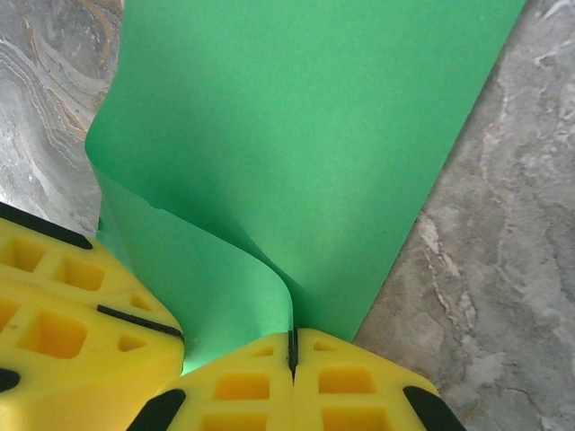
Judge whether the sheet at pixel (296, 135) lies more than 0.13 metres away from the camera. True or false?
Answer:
False
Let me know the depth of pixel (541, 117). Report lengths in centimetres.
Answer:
I'd say 6.1 centimetres.
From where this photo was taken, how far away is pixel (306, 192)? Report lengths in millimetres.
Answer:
The depth is 83 millimetres.
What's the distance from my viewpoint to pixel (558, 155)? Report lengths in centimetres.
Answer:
About 6.1 centimetres.
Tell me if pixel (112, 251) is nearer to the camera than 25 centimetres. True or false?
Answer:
True
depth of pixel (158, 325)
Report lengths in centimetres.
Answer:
8.6 centimetres.
